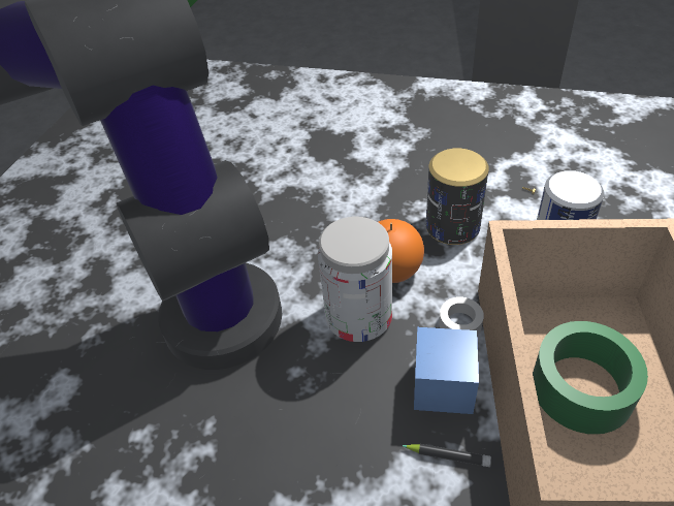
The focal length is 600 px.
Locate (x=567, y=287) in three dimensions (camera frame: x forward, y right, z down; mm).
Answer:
(705, 274, 41)

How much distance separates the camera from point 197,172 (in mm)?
563

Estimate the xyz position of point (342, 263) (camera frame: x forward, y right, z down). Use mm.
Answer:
(604, 5, 11)

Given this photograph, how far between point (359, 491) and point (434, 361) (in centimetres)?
14.2

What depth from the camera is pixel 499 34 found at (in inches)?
82.73

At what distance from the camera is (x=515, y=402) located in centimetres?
52.8

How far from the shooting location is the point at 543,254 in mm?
666

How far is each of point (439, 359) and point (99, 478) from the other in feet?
1.167

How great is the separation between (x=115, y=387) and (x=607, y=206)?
0.677 meters

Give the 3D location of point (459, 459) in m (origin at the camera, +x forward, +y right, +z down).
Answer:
(0.586, 0.120, 0.200)

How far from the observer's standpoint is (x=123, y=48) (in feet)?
1.589

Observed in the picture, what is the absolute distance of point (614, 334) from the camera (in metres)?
0.620

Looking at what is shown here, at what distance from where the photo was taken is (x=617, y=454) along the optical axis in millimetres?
582

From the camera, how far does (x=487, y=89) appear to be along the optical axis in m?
1.048

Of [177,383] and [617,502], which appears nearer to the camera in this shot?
[617,502]

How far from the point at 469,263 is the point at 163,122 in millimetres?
422

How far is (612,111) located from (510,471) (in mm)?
681

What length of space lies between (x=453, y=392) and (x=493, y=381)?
62 mm

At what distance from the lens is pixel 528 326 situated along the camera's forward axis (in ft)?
2.268
